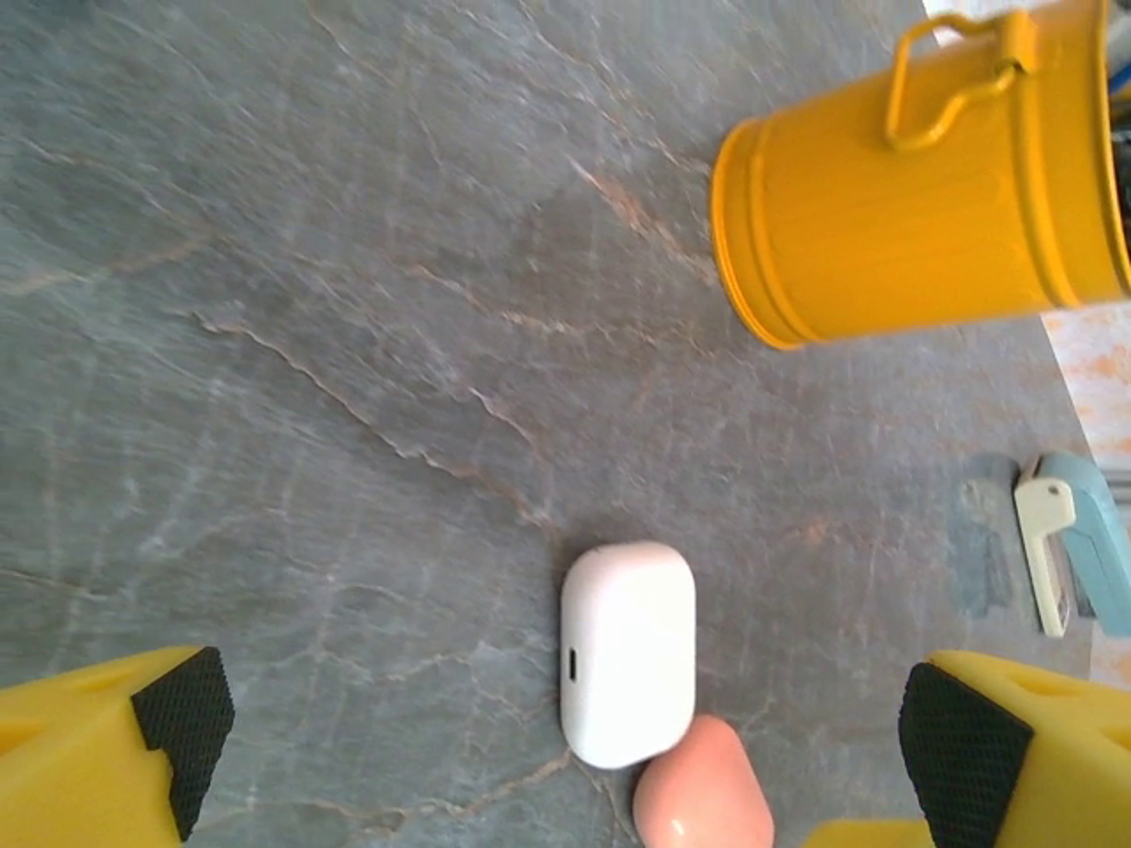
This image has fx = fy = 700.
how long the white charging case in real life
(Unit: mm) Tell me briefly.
The longest side of the white charging case is approximately 58 millimetres.

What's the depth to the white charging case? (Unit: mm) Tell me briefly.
The camera sees the white charging case at a depth of 184 millimetres.

